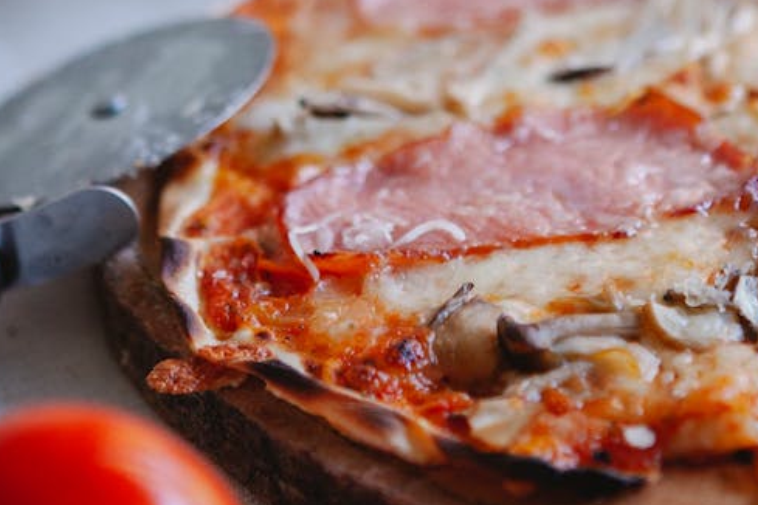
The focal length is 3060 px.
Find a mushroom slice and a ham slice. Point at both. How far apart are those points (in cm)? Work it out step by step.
Mushroom slice: pixel (554, 333), depth ≈ 54.8 cm
Ham slice: pixel (518, 183), depth ≈ 58.9 cm
Difference across the image ≈ 2.5 cm
Depth difference = 58.9 - 54.8 = 4.1 cm
Total distance = √(difference across the image² + depth difference²) = √(2.5² + 4.1²) = 4.8 cm
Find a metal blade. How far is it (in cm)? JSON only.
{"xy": [112, 112], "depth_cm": 60.6}
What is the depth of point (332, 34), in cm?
64.5
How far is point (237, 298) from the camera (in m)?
0.573
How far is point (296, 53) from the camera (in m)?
0.639
